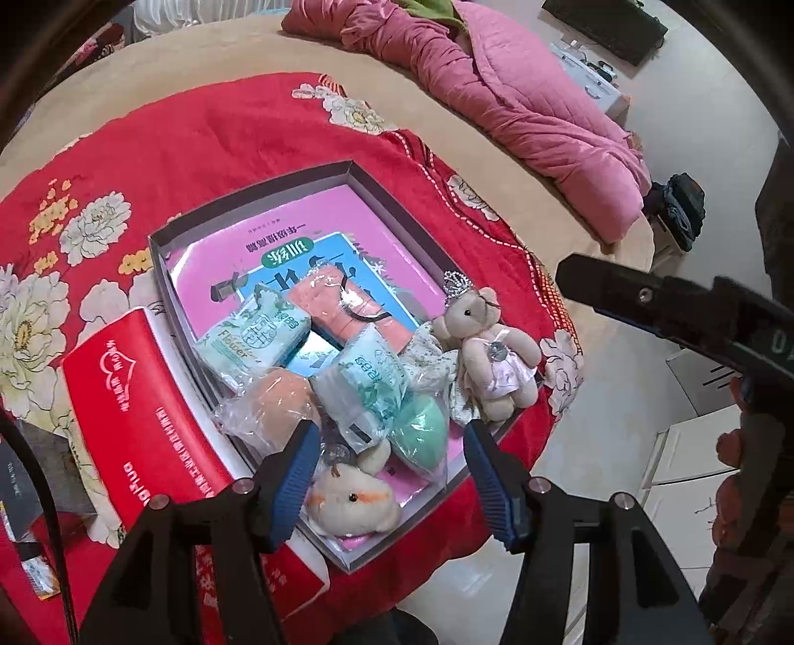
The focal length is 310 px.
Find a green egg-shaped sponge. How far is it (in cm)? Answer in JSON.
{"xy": [422, 432], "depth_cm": 18.7}
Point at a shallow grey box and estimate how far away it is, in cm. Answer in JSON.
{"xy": [358, 171], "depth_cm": 28.7}
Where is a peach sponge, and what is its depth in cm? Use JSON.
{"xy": [283, 402], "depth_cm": 15.5}
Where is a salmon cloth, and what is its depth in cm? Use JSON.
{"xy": [348, 308], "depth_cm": 22.5}
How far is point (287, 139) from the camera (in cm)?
29.9
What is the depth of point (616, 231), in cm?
43.5
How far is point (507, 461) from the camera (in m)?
0.089
